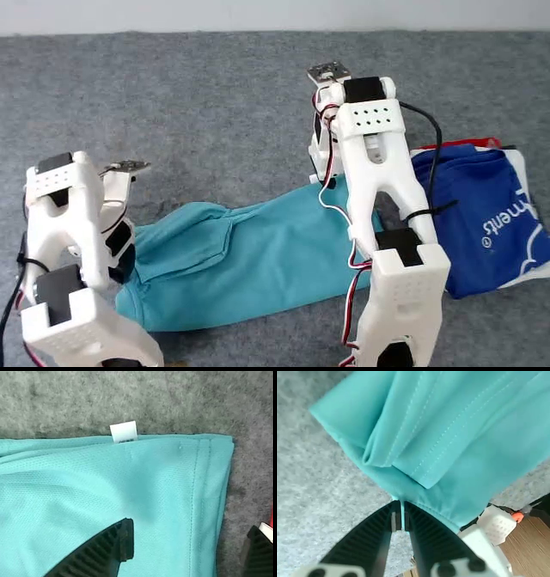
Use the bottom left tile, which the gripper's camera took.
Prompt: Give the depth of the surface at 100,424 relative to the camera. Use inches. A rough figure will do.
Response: about 7 in

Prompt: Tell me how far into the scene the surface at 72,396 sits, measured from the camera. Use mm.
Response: about 161 mm

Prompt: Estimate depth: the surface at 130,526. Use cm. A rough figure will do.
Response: about 13 cm

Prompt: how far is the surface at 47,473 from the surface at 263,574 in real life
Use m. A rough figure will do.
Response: about 0.14 m

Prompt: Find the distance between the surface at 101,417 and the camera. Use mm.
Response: about 165 mm

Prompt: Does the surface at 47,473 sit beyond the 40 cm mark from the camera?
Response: no

